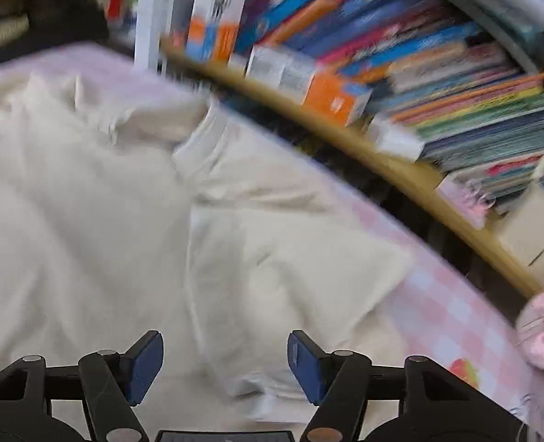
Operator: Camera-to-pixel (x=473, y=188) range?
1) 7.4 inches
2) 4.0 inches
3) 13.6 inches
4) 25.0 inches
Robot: 3)
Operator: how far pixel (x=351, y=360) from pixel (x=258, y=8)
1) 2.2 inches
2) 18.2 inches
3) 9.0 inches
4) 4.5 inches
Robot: 2)
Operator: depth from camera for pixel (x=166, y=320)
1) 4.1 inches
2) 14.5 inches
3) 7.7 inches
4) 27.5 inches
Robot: 3)
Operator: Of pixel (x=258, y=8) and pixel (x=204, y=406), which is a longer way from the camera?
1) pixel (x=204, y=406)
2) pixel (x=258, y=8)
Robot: 2)
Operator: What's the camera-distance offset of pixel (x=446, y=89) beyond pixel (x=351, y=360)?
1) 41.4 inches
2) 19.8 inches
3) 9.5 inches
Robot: 3)
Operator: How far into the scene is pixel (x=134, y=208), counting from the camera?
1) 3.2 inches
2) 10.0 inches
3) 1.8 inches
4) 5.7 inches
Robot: 2)
